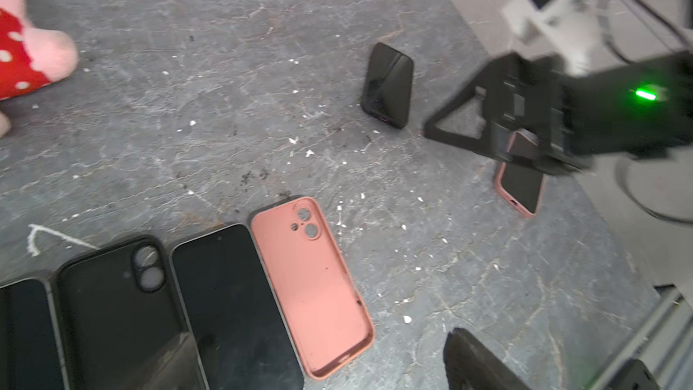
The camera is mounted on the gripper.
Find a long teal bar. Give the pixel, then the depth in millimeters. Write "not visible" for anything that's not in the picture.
not visible
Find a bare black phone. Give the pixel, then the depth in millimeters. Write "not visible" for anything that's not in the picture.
(234,326), 244 millimeters
